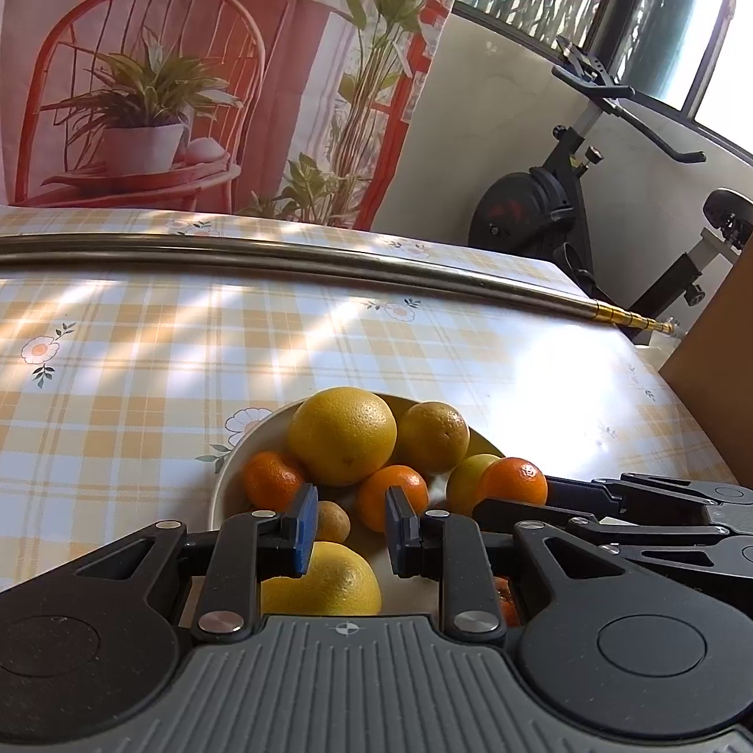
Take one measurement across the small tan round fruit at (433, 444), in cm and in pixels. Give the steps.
Real size ≈ 4.2 cm
Opposite edges: (433, 401), (433, 474)
Size in the image = 474 − 401 = 73 px
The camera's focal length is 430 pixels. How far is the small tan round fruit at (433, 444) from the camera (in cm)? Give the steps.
Distance = focal length × real size ÷ size in the image = 430 × 4.2 ÷ 73 = 24.7 cm
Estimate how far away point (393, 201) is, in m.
1.41
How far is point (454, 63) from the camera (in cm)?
109.5
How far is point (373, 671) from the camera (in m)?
0.05
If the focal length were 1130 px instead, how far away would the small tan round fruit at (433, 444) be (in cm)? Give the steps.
Distance = focal length × real size ÷ size in the image = 1130 × 4.2 ÷ 73 = 65.0 cm
